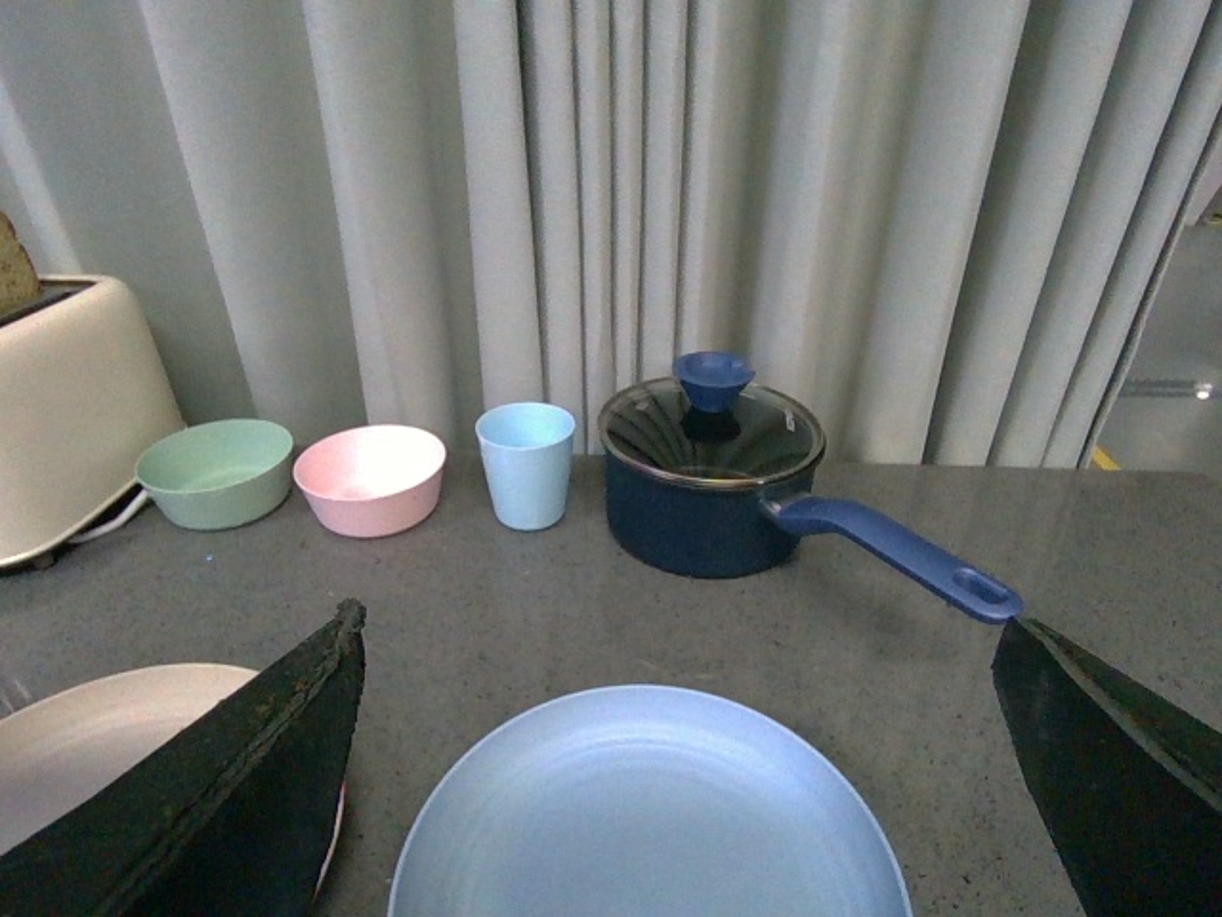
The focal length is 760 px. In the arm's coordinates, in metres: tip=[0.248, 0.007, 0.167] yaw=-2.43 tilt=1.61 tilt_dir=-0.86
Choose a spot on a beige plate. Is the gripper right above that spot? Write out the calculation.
Beige plate: pixel (96, 734)
Spot straight below the gripper: below the picture
Error right in the picture: about -0.294 m
Error up in the picture: about 0.214 m
Picture right, in the arm's axes = (cos(yaw), sin(yaw)) = (cos(-2.43), sin(-2.43)) = (-0.757, -0.653)
Picture up, in the arm's axes = (-sin(yaw), cos(yaw)) = (0.653, -0.757)
Move = error right * picture right + error up * picture up = -0.294 * (-0.757, -0.653) + 0.214 * (0.653, -0.757) = (0.362, 0.030) m
Target = tip + move = (0.248, 0.007) + (0.362, 0.030) = (0.610, 0.037) m
Distance to move = sqrt(0.362^2 + 0.030^2) = 0.363 m
Lined up (within 0.02 m)? 0.363 >= 0.02, so no
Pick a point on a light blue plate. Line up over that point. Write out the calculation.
Light blue plate: pixel (650, 812)
Spot straight below the gripper: below the picture
Error right in the picture: about 0.003 m
Error up in the picture: about 0.181 m
Picture right, in the arm's axes = (cos(yaw), sin(yaw)) = (cos(-2.43), sin(-2.43)) = (-0.757, -0.653)
Picture up, in the arm's axes = (-sin(yaw), cos(yaw)) = (0.653, -0.757)
Move = error right * picture right + error up * picture up = 0.003 * (-0.757, -0.653) + 0.181 * (0.653, -0.757) = (0.116, -0.139) m
Target = tip + move = (0.248, 0.007) + (0.116, -0.139) = (0.364, -0.132) m
Distance to move = sqrt(0.116^2 + (-0.139)^2) = 0.181 m
Lined up before the move (within 0.02 m)? 0.181 >= 0.02, so no
